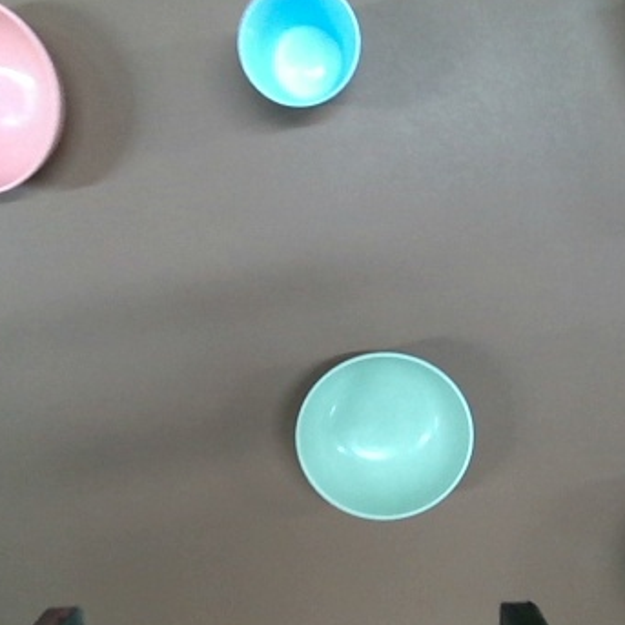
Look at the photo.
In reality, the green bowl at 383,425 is 14 cm wide.
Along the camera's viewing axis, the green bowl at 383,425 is 59 cm out.
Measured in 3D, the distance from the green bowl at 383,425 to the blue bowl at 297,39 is 30 cm.
